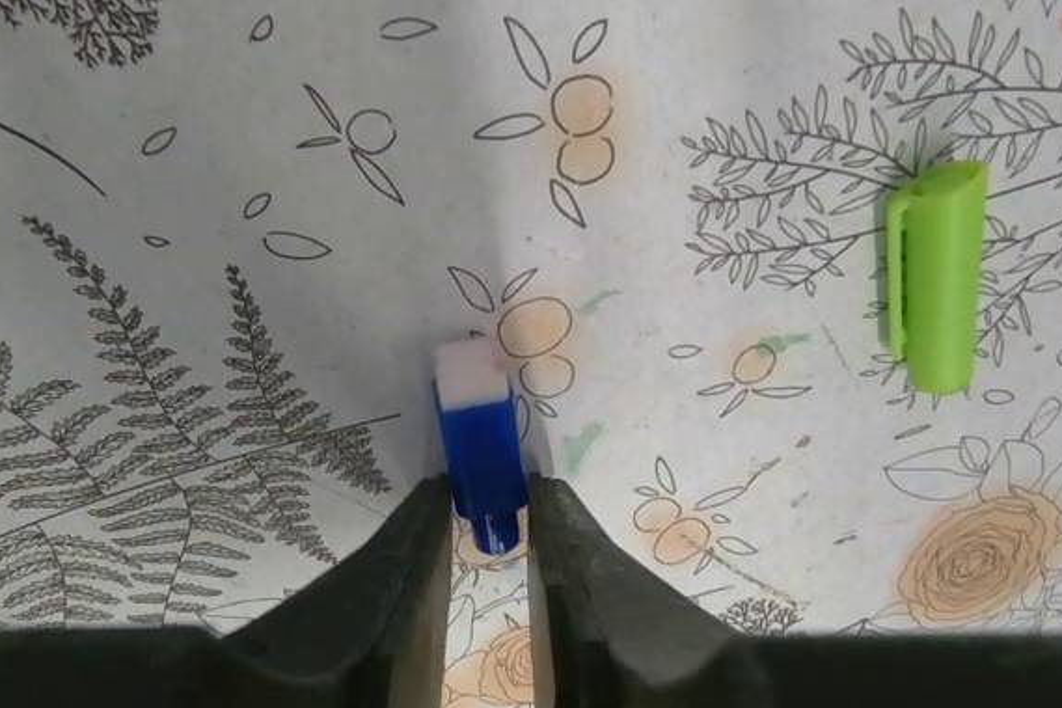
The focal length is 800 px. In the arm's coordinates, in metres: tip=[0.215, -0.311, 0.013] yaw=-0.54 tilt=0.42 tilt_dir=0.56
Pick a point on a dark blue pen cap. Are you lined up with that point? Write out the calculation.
Dark blue pen cap: pixel (477, 438)
Going straight down, the gripper lands at: (497, 494)
Gap right in the picture ~ -0.005 m
Gap up in the picture ~ 0.018 m
Picture right, in the arm's axes = (cos(yaw), sin(yaw)) = (cos(-0.54), sin(-0.54)) = (0.858, -0.514)
Picture up, in the arm's axes = (-sin(yaw), cos(yaw)) = (0.514, 0.858)
Move = gap right * picture right + gap up * picture up = -0.005 * (0.858, -0.514) + 0.018 * (0.514, 0.858) = (0.005, 0.018) m
Goal = tip + move = (0.215, -0.311) + (0.005, 0.018) = (0.220, -0.293) m
Distance to move = sqrt(0.005**2 + 0.018**2) = 0.019 m
Lined up (within 0.02 m)? 0.019 < 0.02, so yes
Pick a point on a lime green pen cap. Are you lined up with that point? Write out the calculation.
Lime green pen cap: pixel (936, 274)
Going straight down, the gripper lands at: (497, 494)
Gap right in the picture ~ 0.074 m
Gap up in the picture ~ 0.041 m
Picture right, in the arm's axes = (cos(yaw), sin(yaw)) = (cos(-0.54), sin(-0.54)) = (0.858, -0.514)
Picture up, in the arm's axes = (-sin(yaw), cos(yaw)) = (0.514, 0.858)
Move = gap right * picture right + gap up * picture up = 0.074 * (0.858, -0.514) + 0.041 * (0.514, 0.858) = (0.085, -0.003) m
Goal = tip + move = (0.215, -0.311) + (0.085, -0.003) = (0.300, -0.314) m
Distance to move = sqrt(0.085**2 + (-0.003)**2) = 0.085 m
Lined up (within 0.02 m)? 0.085 >= 0.02, so no
